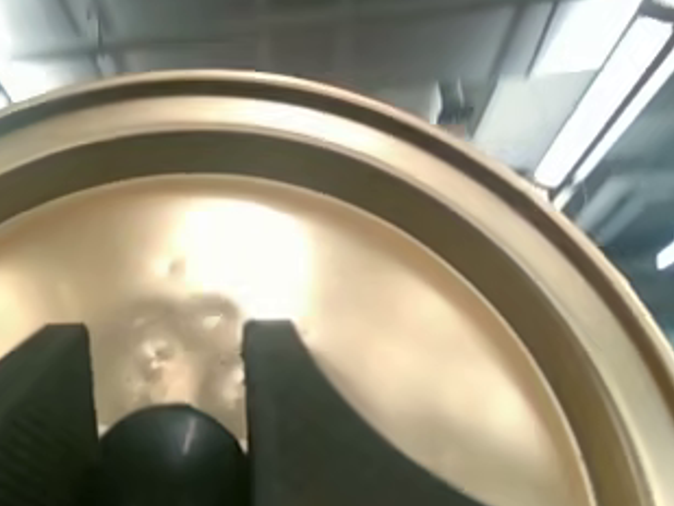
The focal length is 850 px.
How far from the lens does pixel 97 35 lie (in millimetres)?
2080

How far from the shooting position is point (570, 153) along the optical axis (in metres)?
2.83

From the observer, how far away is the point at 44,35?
6.740 ft

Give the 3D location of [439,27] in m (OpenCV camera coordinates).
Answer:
(0.269, -0.600, 2.228)

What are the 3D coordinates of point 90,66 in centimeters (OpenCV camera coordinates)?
(-66.0, -49.9, 219.5)

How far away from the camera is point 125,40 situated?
6.933ft

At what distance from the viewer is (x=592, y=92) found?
245.4cm

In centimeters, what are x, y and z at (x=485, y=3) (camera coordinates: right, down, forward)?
(37.9, -64.3, 216.1)

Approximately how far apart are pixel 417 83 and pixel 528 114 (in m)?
1.44

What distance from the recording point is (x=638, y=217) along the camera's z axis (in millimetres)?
4885

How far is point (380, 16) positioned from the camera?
2.15 meters

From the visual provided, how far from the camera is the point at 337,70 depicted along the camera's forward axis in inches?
93.22

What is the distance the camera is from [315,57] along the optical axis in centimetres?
228.4
